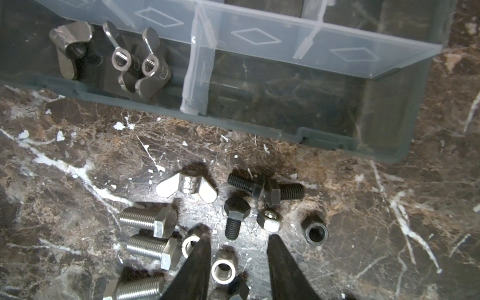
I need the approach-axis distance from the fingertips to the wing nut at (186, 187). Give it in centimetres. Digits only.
5.8
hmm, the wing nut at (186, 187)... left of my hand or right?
left
